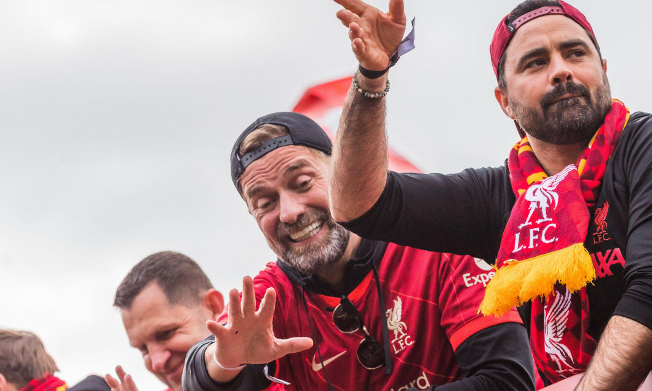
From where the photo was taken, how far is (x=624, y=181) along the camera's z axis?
2619 mm

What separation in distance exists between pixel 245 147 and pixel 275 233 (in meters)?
0.53

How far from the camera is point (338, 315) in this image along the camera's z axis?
339 centimetres

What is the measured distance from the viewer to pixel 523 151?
3.03 meters

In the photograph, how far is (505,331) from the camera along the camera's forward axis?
2.99 m

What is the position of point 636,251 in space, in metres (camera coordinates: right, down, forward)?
(1.00, 0.18, 2.35)

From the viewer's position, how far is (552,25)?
3006 millimetres

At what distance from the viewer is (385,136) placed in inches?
114

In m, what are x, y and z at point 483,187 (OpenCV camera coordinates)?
(0.67, -0.04, 3.07)

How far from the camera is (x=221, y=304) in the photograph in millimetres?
4441

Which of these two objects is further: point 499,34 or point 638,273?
point 499,34

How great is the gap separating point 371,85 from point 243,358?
1.19m

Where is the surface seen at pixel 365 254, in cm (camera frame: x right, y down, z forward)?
(19, 29, 354)

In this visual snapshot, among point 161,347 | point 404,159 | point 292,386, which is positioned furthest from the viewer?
point 404,159

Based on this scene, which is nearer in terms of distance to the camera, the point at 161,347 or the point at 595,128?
the point at 595,128

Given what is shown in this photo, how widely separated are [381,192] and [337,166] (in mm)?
204

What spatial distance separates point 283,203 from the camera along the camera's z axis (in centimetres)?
363

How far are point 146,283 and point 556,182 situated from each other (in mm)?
2546

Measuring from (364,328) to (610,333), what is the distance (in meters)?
1.29

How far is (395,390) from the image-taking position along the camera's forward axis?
322cm

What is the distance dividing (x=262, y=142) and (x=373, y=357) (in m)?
1.29

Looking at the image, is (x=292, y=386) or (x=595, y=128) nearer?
(x=595, y=128)

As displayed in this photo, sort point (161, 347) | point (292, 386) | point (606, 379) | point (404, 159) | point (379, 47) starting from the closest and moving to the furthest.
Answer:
point (606, 379)
point (379, 47)
point (292, 386)
point (161, 347)
point (404, 159)
